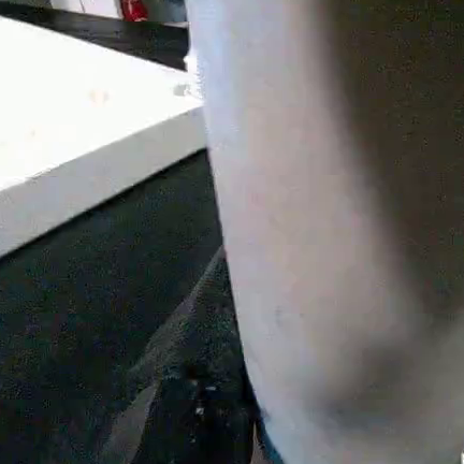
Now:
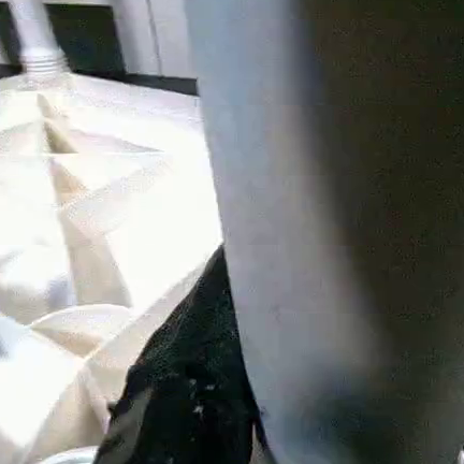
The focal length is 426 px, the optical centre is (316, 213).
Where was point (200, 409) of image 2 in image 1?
on the gripper
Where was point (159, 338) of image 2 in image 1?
on the gripper
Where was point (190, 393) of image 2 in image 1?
on the gripper
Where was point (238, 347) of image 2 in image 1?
on the gripper
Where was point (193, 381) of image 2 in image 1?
on the gripper
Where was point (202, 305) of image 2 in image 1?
on the gripper
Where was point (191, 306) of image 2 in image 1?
on the gripper
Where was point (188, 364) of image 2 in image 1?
on the gripper
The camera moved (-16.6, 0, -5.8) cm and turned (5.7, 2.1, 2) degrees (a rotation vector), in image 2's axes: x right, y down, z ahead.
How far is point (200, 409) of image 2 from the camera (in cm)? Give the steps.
In image 1: it moves with the camera, so can't triangulate
Depth by eye ≈ 6.2 cm
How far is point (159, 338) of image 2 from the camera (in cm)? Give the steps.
In image 1: it moves with the camera, so can't triangulate
Depth by eye ≈ 7.0 cm
